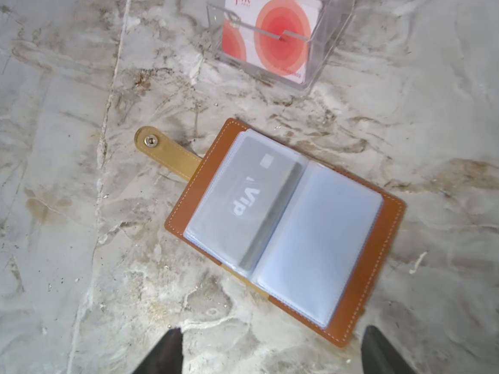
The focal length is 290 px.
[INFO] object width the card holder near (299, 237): 97mm.
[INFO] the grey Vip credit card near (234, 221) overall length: 95mm.
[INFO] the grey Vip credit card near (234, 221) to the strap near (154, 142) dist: 90mm.
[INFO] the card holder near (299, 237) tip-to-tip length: 159mm.
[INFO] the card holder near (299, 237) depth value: 204mm.
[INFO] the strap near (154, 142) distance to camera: 236mm.
